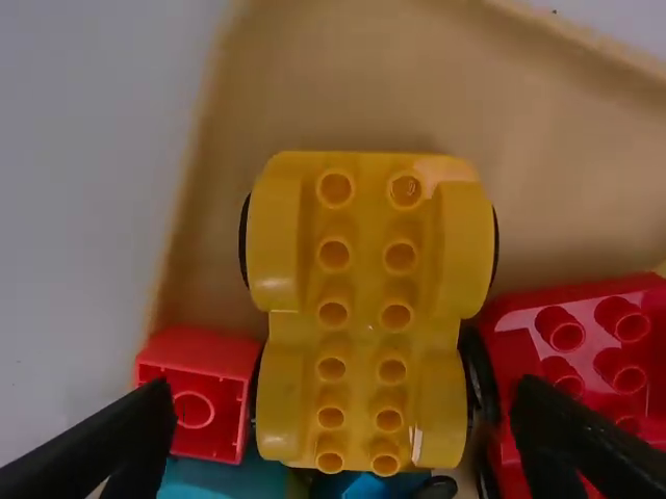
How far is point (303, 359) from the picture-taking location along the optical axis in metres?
0.107

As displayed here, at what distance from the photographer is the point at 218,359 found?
11.8cm

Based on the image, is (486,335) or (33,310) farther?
(33,310)

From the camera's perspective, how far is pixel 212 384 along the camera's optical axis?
116 mm

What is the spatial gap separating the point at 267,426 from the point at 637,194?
123 mm

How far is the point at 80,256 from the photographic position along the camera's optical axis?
13.3 cm

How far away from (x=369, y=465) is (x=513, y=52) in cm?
11.9

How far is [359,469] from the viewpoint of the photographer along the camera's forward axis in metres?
0.113

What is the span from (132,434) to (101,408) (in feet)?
0.313

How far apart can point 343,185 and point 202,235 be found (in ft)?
0.182

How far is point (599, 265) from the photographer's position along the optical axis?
0.124 m

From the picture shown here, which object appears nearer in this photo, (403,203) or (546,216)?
(403,203)

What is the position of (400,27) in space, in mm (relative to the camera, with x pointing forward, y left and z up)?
(106, -15, 60)

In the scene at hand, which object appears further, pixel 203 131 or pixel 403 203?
pixel 203 131

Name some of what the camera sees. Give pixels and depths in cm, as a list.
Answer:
- red studded plastic block (593, 359): 11.2 cm
- teal plastic block (222, 477): 11.8 cm

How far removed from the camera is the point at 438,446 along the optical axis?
10.6cm

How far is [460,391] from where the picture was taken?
0.106 meters

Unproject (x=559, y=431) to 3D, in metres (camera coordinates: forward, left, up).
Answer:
(0.074, -0.040, -0.033)
